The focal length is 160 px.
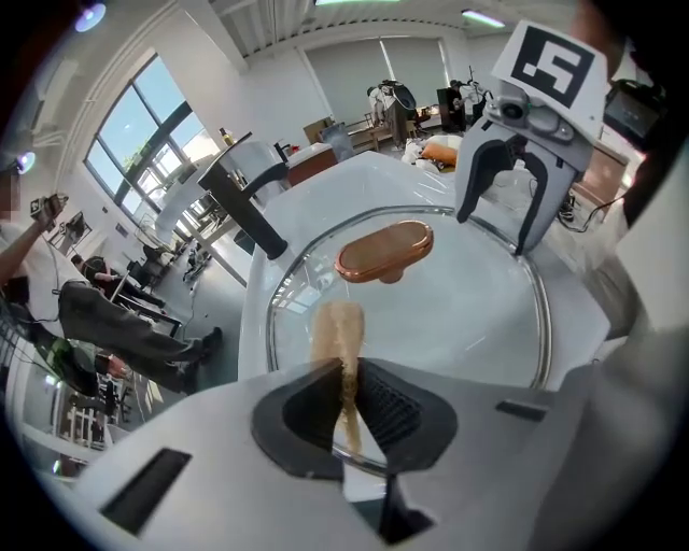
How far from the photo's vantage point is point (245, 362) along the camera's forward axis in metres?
0.166

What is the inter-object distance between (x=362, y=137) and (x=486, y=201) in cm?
386.9

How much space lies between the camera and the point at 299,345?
0.167 metres

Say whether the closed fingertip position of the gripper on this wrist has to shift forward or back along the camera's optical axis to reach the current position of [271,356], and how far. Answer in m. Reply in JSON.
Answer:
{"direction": "forward", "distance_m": 0.049}

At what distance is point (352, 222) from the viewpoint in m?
0.262

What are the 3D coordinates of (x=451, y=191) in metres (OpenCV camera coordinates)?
(0.184, -0.147, 0.234)

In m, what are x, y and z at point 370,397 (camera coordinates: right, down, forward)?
(0.014, 0.072, 0.080)

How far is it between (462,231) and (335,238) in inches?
7.30

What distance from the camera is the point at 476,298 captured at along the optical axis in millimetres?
137

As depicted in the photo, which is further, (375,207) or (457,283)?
(375,207)

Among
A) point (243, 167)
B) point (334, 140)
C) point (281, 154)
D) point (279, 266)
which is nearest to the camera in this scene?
point (279, 266)

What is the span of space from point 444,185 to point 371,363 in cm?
31.7

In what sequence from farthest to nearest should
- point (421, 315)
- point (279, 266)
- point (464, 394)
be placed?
1. point (279, 266)
2. point (421, 315)
3. point (464, 394)

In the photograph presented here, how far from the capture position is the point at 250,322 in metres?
0.204

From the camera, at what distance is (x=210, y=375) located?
2.731ft

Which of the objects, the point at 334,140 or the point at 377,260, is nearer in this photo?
the point at 377,260

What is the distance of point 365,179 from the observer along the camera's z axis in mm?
368

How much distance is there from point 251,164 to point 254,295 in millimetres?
845

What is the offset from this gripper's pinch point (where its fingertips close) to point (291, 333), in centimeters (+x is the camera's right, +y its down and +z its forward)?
(-7.3, 1.6, 6.9)

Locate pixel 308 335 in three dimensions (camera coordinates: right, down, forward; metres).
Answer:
(-0.042, 0.068, 0.173)

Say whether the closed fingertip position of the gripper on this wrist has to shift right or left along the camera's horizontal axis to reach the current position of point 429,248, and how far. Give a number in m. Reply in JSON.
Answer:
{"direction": "right", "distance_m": 0.049}

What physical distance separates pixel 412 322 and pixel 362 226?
16.6 centimetres

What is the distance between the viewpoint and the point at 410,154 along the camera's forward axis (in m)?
1.346

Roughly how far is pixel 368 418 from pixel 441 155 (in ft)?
5.560

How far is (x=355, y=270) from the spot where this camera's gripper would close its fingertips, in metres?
0.056

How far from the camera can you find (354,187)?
0.358 meters
